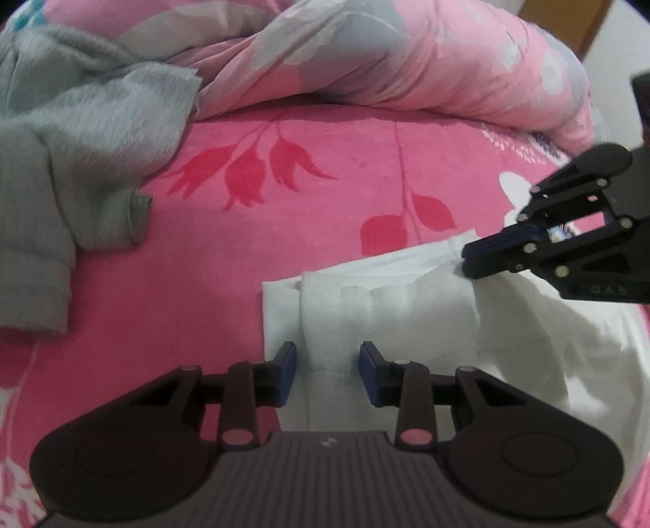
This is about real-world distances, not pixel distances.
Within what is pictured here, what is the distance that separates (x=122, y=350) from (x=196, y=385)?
109 mm

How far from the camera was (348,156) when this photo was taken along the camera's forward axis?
294 mm

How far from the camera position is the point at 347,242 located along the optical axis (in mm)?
237

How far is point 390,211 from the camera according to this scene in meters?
0.27

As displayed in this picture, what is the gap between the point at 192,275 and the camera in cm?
19.2

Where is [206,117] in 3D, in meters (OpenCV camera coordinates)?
(-0.128, -0.183, 0.272)

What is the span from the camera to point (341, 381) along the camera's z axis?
0.16 metres

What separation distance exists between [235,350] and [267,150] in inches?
7.68

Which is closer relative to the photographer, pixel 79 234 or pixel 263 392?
pixel 263 392

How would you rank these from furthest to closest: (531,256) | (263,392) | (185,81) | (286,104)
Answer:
(286,104) → (185,81) → (531,256) → (263,392)

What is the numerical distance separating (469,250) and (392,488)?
0.18 metres

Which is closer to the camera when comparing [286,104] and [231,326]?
[231,326]

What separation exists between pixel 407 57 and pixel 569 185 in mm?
241

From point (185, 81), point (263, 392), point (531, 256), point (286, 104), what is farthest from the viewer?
point (286, 104)

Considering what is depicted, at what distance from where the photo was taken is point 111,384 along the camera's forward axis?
142mm

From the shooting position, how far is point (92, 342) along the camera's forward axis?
15.1 cm

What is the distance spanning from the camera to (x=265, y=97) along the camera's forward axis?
28.2cm

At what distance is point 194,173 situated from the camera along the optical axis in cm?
23.7

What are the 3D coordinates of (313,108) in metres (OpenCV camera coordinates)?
(-0.016, -0.220, 0.328)

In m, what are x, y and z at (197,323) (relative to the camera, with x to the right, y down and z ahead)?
(-0.080, 0.022, 0.177)

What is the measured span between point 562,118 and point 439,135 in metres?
0.36

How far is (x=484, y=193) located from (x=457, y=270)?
0.20 metres

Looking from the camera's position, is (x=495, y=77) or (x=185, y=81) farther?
(x=495, y=77)
